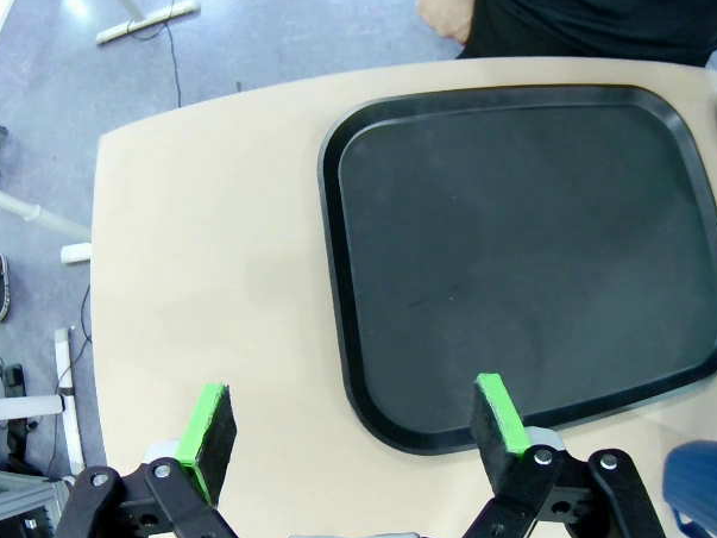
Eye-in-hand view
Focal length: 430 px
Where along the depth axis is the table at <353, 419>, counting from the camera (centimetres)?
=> 29.4 centimetres or so.
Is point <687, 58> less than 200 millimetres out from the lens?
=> No.
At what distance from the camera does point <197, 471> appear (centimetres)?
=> I'd say 9.0 centimetres.
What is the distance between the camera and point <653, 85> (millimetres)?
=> 326 millimetres.
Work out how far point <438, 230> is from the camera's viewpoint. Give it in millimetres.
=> Its depth is about 310 millimetres.
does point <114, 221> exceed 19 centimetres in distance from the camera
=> Yes.
